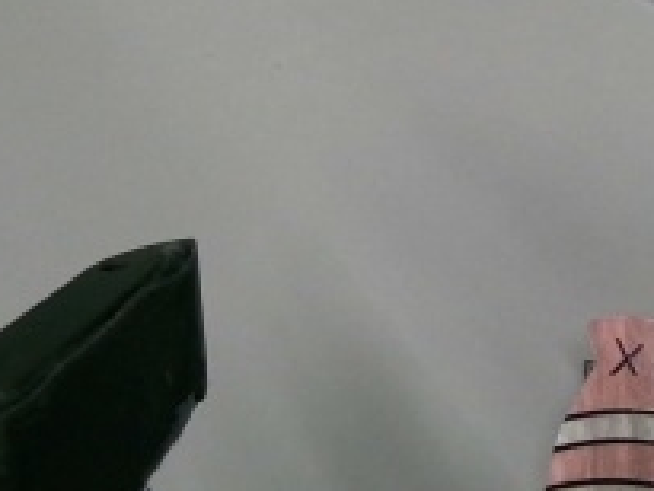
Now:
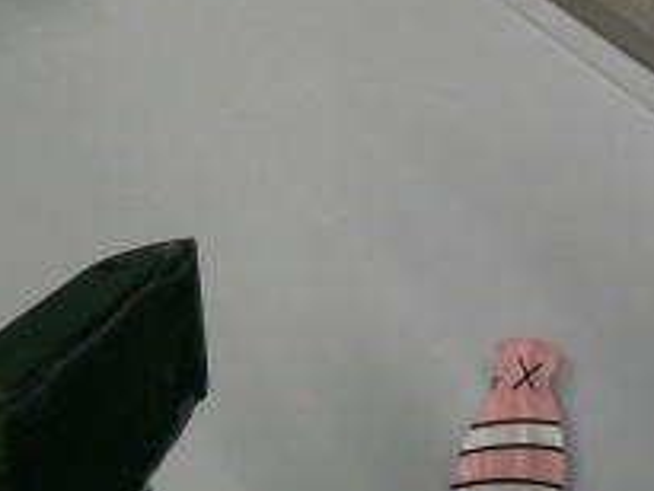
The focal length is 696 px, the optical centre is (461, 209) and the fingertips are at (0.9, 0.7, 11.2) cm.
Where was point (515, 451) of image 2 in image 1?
[618, 446]
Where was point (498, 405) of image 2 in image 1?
[595, 393]
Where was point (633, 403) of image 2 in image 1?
out of view
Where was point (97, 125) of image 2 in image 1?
[125, 79]
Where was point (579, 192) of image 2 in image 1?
out of view
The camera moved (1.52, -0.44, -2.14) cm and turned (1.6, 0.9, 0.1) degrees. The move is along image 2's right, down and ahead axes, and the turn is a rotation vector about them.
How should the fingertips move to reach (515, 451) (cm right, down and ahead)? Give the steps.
In image 1: (618, 446)
Lens distortion: small
With the camera's turn undone = (618, 446) rotated by (-1.6, -0.9, -0.1) degrees = (608, 467)
Disparity in x = 608 - 515 = 93 px
Pixels from centre = 608 - 461 = 147 px
Depth = (focal length * move right - pixels from centre * move ahead) / disparity = (696 * 1.52 - 147 * (-2.14)) / 93 = (1057.92 - (-314.58)) / 93 = 1372.5 / 93 = 14.8 cm
Right of the camera = (x - centre x) * depth / focal length = (515 - 461) * 14.8 / 696 = 1.1 cm
Down from the camera = (y - centre y) * depth / focal length = (451 - 209) * 14.8 / 696 = 5.1 cm
From the fingertips = (right, down, depth) - fingertips = (1.1, 5.1, 14.8) - (0.9, 0.7, 11.2) = (0.2, 4.4, 3.6) cm
Would the fingertips close on that exact spot? no
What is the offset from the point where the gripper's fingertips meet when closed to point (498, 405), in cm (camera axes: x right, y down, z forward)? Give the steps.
In image 1: (595, 393)
Lens distortion: small
With the camera's turn undone = (595, 393) rotated by (-1.6, -0.9, -0.1) degrees = (585, 413)
Disparity in x = 585 - 498 = 87 px
Pixels from centre = 585 - 461 = 124 px
Depth = (focal length * move right - pixels from centre * move ahead) / disparity = (696 * 1.52 - 124 * (-2.14)) / 87 = (1057.92 - (-265.36)) / 87 = 1323.28 / 87 = 15.2 cm
Right of the camera = (x - centre x) * depth / focal length = (498 - 461) * 15.2 / 696 = 0.8 cm
Down from the camera = (y - centre y) * depth / focal length = (405 - 209) * 15.2 / 696 = 4.3 cm
From the fingertips = (right, down, depth) - fingertips = (0.8, 4.3, 15.2) - (0.9, 0.7, 11.2) = (-0.1, 3.6, 4.0) cm
Would the fingertips close on that exact spot? no
